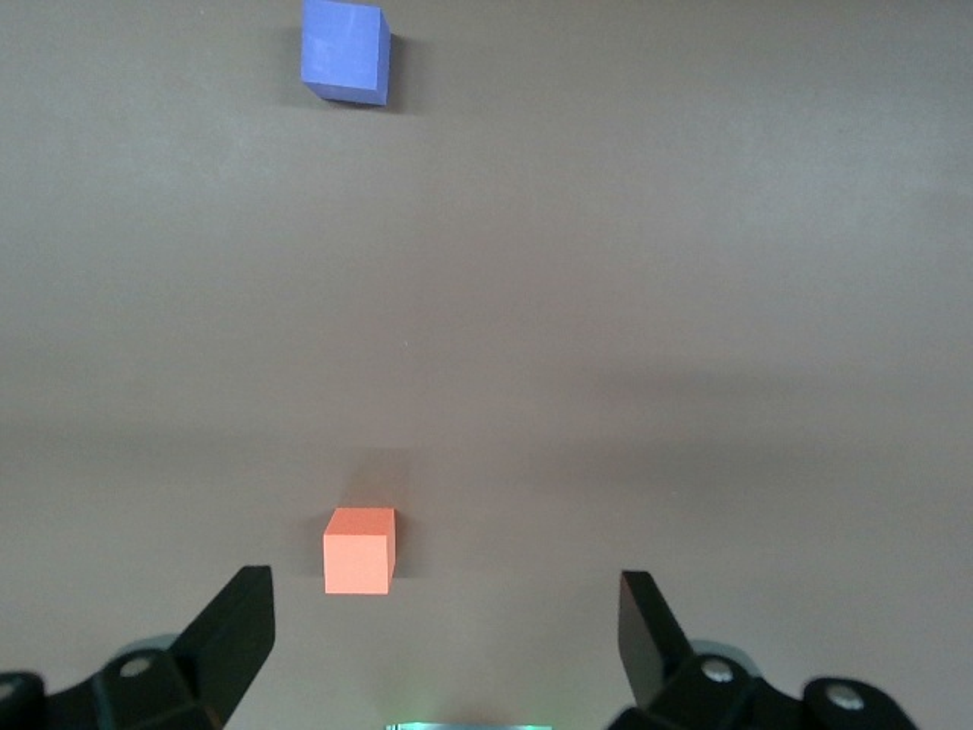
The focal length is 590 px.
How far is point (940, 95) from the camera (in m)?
0.54
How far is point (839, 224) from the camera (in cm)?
56.2
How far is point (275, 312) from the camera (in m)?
0.56
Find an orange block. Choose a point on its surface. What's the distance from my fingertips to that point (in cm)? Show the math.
Where the fingertips would meet: pixel (451, 581), depth ≈ 16.4 cm
Orange block: pixel (359, 536), depth ≈ 55.7 cm
Ahead = object depth − fingertip depth = 55.7 − 16.4 = 39.3 cm
Right of the fingertips ≈ -11.3 cm
Down from the fingertips ≈ 10.0 cm
Straight-line distance = √(ahead² + right² + down²) = √(39.3² + (-11.3)² + 10.0²) = 42.1 cm
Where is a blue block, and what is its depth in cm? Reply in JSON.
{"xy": [345, 38], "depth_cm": 45.4}
